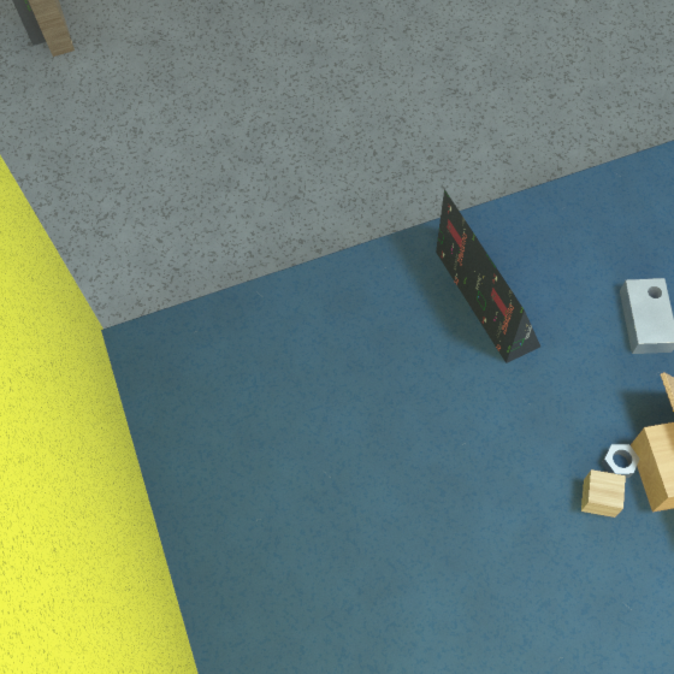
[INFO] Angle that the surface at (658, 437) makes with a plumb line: 90 degrees
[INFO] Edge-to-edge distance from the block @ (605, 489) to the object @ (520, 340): 12.4 centimeters
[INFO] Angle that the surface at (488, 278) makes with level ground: 90 degrees
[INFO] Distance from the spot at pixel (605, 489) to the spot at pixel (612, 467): 2.9 centimeters
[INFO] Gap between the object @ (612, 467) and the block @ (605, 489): 0.6 centimeters
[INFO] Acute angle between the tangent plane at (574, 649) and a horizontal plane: 0 degrees
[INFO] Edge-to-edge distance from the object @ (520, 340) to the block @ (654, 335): 8.1 centimeters
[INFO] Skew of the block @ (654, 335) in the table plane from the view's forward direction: 1 degree
